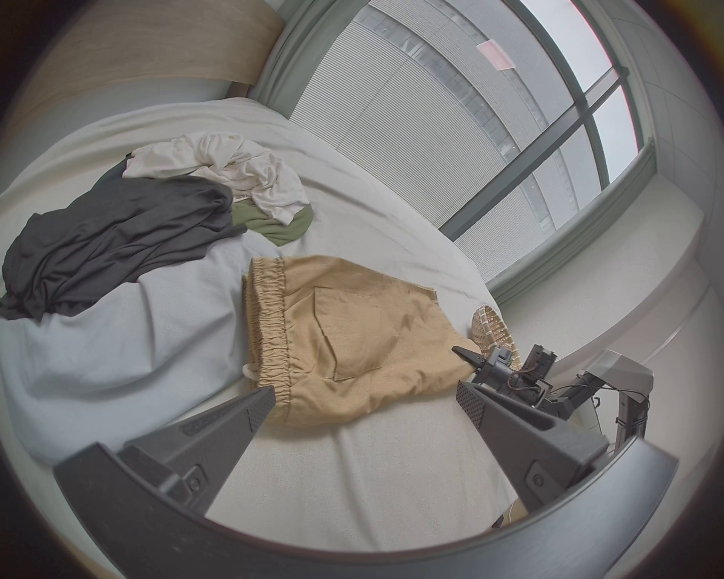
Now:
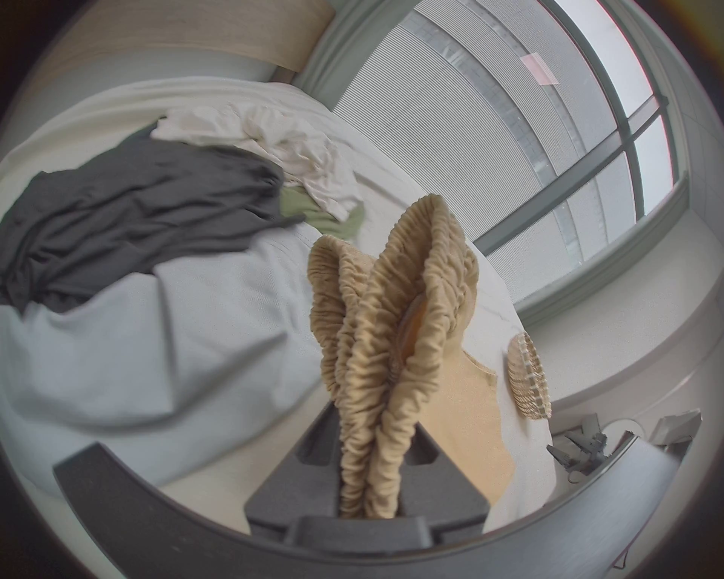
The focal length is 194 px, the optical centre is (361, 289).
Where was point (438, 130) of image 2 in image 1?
[394, 124]
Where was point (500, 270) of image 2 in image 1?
[471, 250]
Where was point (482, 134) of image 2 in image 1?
[437, 124]
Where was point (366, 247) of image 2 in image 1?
[313, 245]
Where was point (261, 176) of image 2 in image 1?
[212, 198]
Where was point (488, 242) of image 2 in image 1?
[457, 225]
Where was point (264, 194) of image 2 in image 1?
[216, 212]
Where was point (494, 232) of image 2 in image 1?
[462, 214]
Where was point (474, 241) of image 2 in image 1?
[441, 226]
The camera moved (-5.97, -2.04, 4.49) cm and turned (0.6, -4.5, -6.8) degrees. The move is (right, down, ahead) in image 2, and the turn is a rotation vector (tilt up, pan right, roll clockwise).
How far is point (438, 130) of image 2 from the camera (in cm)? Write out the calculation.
In image 1: (394, 124)
Lens distortion: too large to triangulate
Depth by eye: about 86.4 cm
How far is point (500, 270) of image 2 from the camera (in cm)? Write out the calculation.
In image 1: (471, 250)
Lens distortion: too large to triangulate
Depth by eye: about 133.4 cm
